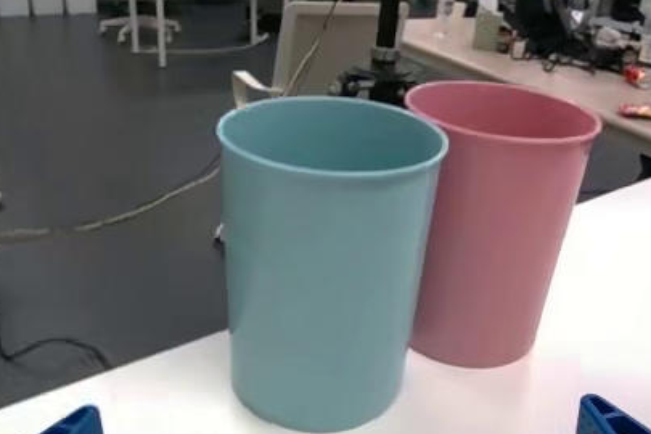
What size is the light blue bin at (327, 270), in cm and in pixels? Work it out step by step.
Actual span ≈ 26.8 cm
Edge pixels: (332, 98), (332, 431)
Span in the image = 431 - 98 = 333 px
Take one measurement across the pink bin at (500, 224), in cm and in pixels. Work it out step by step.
Actual span ≈ 26.3 cm
Edge pixels: (503, 85), (503, 364)
Span in the image = 364 - 85 = 279 px
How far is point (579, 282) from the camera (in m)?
0.730
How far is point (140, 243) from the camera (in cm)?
238.3
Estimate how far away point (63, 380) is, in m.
1.710
